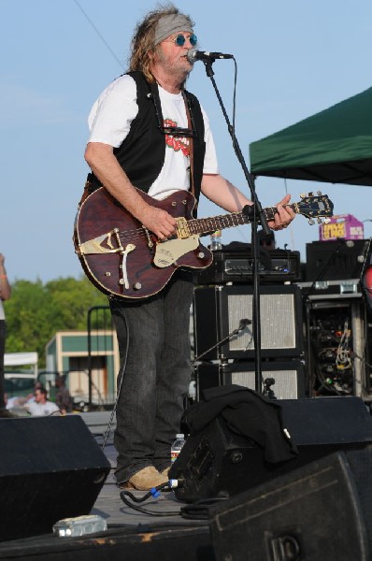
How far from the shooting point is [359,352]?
1431cm

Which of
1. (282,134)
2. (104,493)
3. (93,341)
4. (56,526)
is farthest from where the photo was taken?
(93,341)

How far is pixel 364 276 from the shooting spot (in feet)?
42.3

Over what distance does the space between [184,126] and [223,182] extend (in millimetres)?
562

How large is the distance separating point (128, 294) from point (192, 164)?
791 millimetres

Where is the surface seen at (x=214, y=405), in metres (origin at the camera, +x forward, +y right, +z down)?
(5.89, 0.11, 0.46)

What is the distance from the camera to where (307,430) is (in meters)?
6.10

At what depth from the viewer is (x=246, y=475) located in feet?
19.6

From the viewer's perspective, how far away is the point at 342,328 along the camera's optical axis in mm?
14757

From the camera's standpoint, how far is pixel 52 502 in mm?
5068

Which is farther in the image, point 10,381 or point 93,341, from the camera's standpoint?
point 93,341

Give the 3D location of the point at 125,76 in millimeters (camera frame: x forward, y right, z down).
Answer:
(7467, -283, -959)

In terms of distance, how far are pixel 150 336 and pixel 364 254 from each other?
304 inches

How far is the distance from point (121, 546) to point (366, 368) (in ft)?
32.3

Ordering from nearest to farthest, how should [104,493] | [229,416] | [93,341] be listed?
1. [229,416]
2. [104,493]
3. [93,341]

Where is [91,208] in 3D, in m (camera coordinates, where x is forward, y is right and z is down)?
(7.35, -0.44, -0.33)

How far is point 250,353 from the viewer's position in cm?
1218

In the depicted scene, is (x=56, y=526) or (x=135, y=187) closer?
(x=56, y=526)

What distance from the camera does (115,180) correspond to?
7.11 metres

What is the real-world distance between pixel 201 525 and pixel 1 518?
61cm

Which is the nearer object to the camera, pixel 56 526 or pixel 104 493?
pixel 56 526

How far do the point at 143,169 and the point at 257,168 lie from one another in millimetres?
3507

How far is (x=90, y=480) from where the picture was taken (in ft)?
17.1
